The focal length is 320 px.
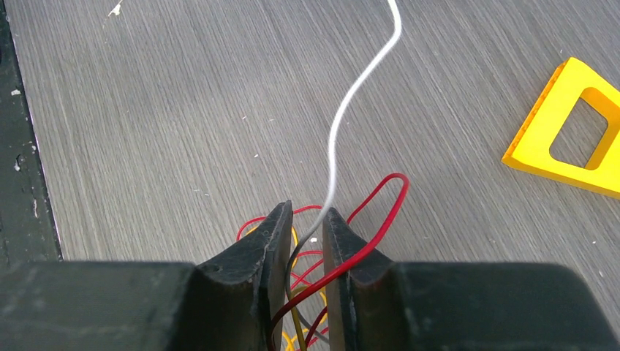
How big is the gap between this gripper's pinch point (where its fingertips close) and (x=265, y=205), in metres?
0.104

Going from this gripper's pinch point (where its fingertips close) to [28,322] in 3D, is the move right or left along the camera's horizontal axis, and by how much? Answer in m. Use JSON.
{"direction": "left", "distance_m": 0.024}

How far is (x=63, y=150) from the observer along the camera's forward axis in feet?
0.876

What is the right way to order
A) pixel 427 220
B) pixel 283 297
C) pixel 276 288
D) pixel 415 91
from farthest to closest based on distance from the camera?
pixel 415 91
pixel 427 220
pixel 283 297
pixel 276 288

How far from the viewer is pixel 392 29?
0.270 meters

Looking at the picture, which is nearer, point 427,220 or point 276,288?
point 276,288

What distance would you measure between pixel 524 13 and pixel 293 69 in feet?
0.663

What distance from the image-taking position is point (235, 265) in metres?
0.078

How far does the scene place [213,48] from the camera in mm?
277

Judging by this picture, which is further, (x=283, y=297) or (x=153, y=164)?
(x=153, y=164)

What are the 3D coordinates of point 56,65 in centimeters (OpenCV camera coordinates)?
(-23.2, -10.1, 28.5)

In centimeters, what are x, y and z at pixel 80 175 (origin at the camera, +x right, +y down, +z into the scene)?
(-19.4, -0.1, 26.2)

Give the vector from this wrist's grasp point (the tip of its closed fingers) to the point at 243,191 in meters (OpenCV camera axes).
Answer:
(-0.051, -0.005, 0.101)

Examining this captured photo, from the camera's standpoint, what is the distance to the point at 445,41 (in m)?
0.265

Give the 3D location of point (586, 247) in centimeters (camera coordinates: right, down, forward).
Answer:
(20.0, 5.2, 22.7)

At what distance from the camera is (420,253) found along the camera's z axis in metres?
0.234

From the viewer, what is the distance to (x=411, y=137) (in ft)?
0.823

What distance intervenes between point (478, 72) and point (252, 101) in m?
0.188

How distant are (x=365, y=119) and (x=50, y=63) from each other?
0.289m

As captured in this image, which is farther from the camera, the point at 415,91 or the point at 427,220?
the point at 415,91

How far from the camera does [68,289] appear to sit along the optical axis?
0.032 meters

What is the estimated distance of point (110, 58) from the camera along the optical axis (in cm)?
28.1

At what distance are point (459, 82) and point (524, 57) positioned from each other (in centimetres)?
5.9

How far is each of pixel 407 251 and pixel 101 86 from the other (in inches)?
11.52

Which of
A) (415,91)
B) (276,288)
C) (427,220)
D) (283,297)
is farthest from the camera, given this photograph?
(415,91)

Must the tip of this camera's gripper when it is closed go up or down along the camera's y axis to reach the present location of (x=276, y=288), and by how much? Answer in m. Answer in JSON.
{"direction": "down", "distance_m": 0.017}

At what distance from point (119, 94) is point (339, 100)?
19.2 cm
